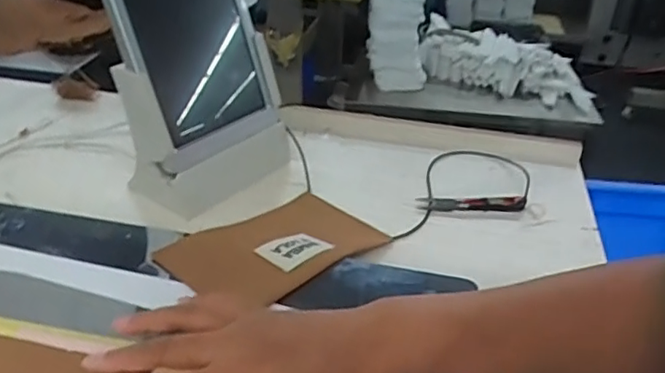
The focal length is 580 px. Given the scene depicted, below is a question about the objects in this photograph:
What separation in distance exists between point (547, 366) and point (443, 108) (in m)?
1.36

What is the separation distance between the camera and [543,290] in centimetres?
38.3

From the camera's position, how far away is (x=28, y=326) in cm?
40.0

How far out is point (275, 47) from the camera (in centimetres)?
201.1

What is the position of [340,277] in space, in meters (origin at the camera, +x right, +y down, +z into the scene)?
(0.007, 0.071, 0.455)

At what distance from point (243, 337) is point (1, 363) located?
16.5cm

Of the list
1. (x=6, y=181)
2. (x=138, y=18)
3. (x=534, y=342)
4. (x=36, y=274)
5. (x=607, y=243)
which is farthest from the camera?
(x=607, y=243)

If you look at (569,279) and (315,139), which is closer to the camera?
(569,279)

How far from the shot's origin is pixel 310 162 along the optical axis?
63.4 cm

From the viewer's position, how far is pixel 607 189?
70.0cm

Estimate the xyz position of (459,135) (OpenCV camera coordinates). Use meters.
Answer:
(0.149, -0.059, 0.685)

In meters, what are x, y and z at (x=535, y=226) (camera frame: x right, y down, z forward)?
(0.193, 0.038, 0.555)

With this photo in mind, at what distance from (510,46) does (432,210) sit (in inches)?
51.10

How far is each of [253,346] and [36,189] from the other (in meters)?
0.35

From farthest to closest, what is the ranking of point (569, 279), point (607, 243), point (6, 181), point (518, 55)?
point (518, 55)
point (607, 243)
point (6, 181)
point (569, 279)

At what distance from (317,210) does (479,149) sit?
0.737 feet

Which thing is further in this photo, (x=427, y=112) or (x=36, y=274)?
(x=427, y=112)

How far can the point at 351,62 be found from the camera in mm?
2900

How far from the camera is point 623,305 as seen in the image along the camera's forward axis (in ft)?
1.17

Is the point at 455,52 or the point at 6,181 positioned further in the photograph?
the point at 455,52

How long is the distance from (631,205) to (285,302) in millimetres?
487

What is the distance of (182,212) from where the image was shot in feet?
1.84

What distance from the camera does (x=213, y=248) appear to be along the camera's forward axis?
0.48 meters
